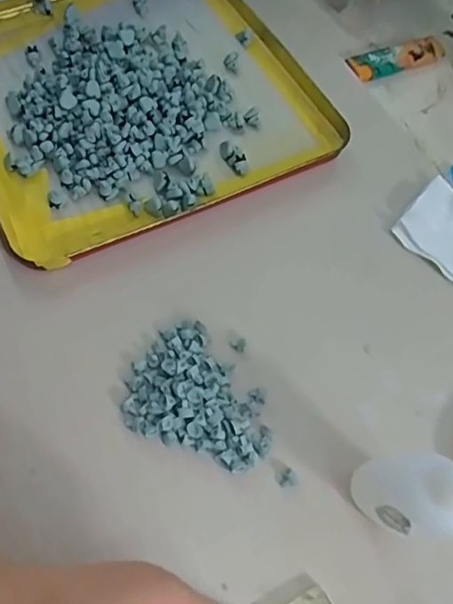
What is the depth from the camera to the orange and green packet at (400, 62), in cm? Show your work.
Edge pixels: (352, 71), (442, 45)
Real size across the line of sight ≈ 7.2 cm
Size in pixels = sqrt((442 - 352)^2 + (71 - 45)^2) = 94 px
Focal length ≈ 570 px
Depth = focal length * real size / size in pixels = 570 * 7.2 / 94 = 43.7 cm
